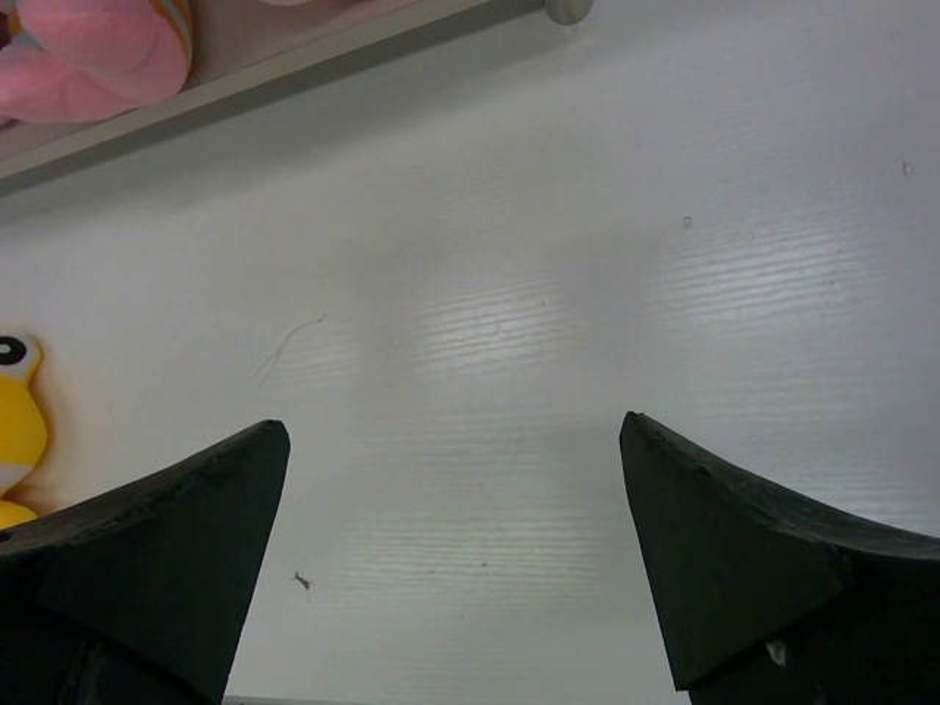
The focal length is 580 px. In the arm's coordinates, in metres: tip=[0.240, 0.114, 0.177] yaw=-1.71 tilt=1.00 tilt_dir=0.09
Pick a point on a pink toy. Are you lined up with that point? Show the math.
Pink toy: at (88, 60)
Spot straight below the gripper: (566, 417)
Error right in the picture ≈ -0.162 m
Error up in the picture ≈ 0.145 m
Picture right, in the arm's axes = (cos(yaw), sin(yaw)) = (cos(-1.71), sin(-1.71)) = (-0.139, -0.990)
Picture up, in the arm's axes = (-sin(yaw), cos(yaw)) = (0.990, -0.139)
Move = error right × picture right + error up × picture up = -0.162 × (-0.139, -0.990) + 0.145 × (0.990, -0.139) = (0.166, 0.140) m
Goal = tip + move = (0.240, 0.114) + (0.166, 0.140) = (0.406, 0.254) m
Length of the move = √(0.166² + 0.140²) = 0.217 m
Lined up (within 0.02 m)? 0.217 ≥ 0.02, so no
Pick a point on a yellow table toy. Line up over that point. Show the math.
Yellow table toy: at (12, 426)
Spot straight below the gripper: (566, 417)
Error right in the picture ≈ -0.358 m
Error up in the picture ≈ -0.005 m
Picture right, in the arm's axes = (cos(yaw), sin(yaw)) = (cos(-1.71), sin(-1.71)) = (-0.139, -0.990)
Picture up, in the arm's axes = (-sin(yaw), cos(yaw)) = (0.990, -0.139)
Move = error right × picture right + error up × picture up = -0.358 × (-0.139, -0.990) + (-0.005) × (0.990, -0.139) = (0.045, 0.355) m
Goal = tip + move = (0.240, 0.114) + (0.045, 0.355) = (0.285, 0.469) m
Length of the move = √(0.045² + 0.355²) = 0.358 m
Lined up to begin with (within 0.02 m)? 0.358 ≥ 0.02, so no
